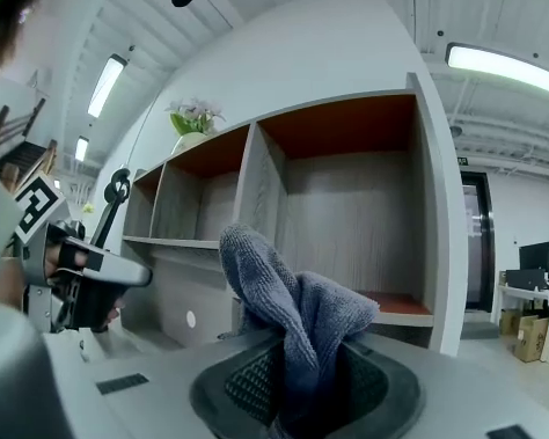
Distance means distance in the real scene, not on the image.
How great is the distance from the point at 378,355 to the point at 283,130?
328 millimetres

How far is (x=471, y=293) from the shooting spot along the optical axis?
55.69 inches

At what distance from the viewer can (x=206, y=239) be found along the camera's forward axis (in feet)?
1.597

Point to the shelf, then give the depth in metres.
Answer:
[334, 217], 0.310 metres

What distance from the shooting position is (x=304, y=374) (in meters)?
0.067

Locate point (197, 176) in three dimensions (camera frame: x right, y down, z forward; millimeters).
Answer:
(-236, -132, 533)

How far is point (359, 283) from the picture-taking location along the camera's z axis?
0.255 m

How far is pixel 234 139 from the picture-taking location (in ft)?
1.128

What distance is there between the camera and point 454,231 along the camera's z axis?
189mm

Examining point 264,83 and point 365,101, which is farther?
point 264,83

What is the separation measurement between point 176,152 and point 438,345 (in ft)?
2.041

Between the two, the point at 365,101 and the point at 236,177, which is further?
the point at 236,177

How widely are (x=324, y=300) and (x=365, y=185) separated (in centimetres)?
27.2

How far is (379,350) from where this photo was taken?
0.176 ft

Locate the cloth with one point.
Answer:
(288,298)

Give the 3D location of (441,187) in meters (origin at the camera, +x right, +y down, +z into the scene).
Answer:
(0.162, -0.039, 0.125)

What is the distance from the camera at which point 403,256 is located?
22.5cm

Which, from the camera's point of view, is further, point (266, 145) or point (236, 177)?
point (236, 177)

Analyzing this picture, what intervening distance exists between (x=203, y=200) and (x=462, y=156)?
9.805 ft
